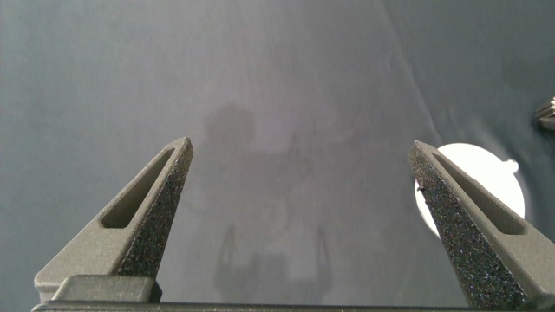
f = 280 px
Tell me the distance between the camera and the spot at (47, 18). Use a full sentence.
The spot at (47, 18) is at a depth of 16.3in.
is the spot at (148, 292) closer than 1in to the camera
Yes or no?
No
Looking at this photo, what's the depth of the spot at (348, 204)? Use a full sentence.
The distance from the camera to the spot at (348, 204) comes out to 13.9in.
